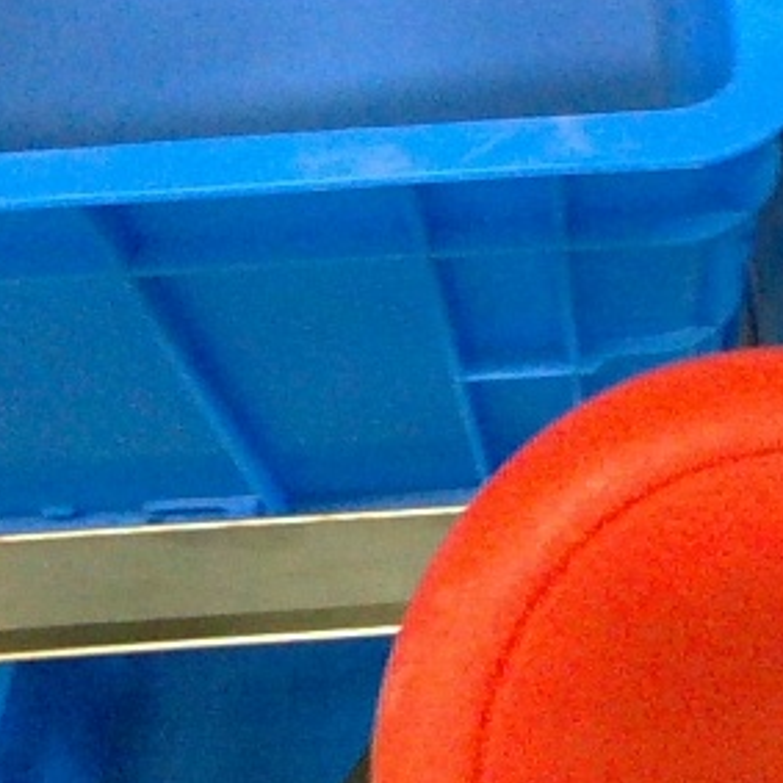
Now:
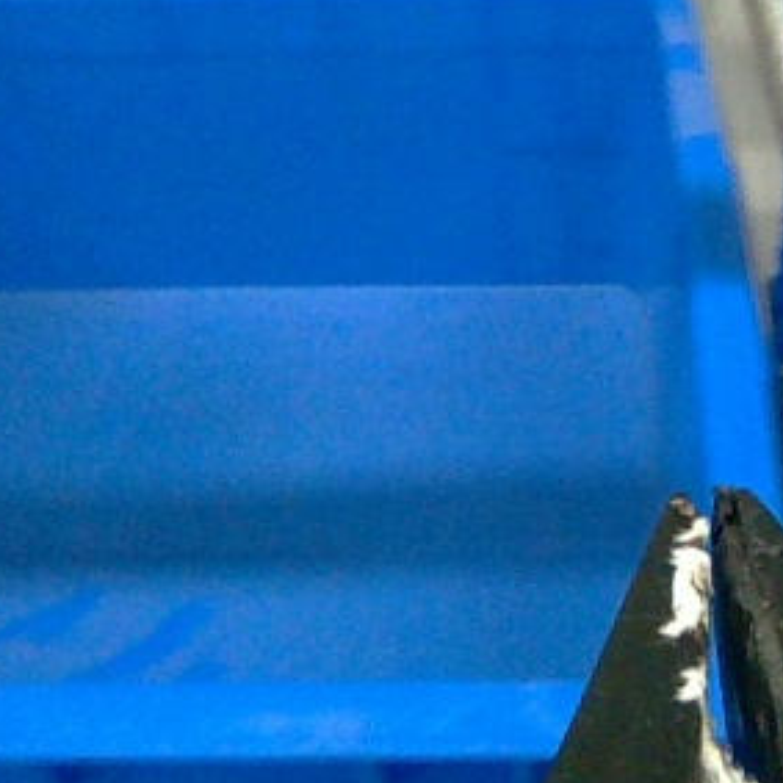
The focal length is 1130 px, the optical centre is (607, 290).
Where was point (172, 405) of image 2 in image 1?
[170, 40]
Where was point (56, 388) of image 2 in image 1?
[50, 32]
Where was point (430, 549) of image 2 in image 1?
hidden
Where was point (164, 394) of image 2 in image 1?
[160, 31]
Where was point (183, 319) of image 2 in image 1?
out of view
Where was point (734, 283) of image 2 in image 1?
out of view
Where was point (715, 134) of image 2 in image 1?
out of view
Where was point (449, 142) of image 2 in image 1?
out of view
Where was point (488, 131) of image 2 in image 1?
out of view
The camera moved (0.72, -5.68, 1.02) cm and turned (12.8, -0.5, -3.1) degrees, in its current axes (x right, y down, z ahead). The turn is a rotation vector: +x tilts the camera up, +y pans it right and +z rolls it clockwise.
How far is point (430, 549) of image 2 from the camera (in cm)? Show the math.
In image 1: hidden, so can't triangulate
Estimated depth ~ 42.7 cm
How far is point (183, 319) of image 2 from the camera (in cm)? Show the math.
In image 1: out of view, so can't triangulate
Estimated depth ~ 51.5 cm
